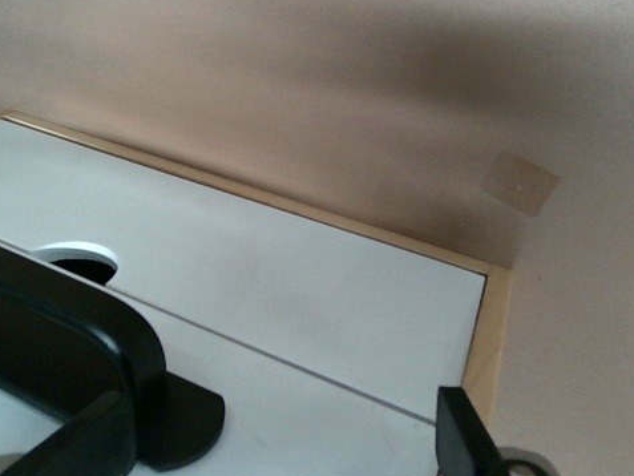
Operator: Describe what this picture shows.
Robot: A white surface with a light wood-coloured edge sits against a beige wall, with a round opening in the surface and black gripper parts in the foreground.
Operator: Guess how far the white panel located at x=294, y=420 is from the lens. Answer in a sentence.
Robot: From the lens, the white panel located at x=294, y=420 is about 17.1 cm away.
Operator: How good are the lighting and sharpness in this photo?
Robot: The photo is rather dim and slightly soft and grainy, with a dark shadow on the wall.
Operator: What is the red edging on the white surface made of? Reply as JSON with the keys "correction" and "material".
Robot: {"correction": "The edging is light tan, not red.", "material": "It looks like wood."}
